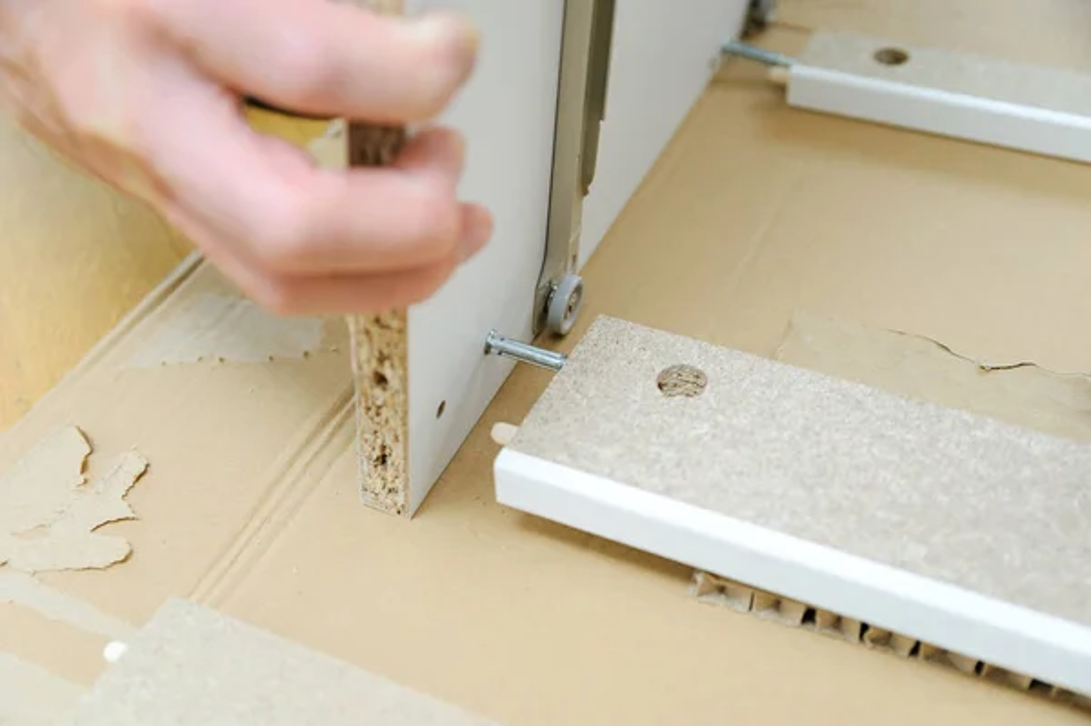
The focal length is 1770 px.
Operator: How far is the metal screw @ <524, 352> from where the picture was taken (cm)? Format: JSON
Robot: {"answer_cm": 52.3}
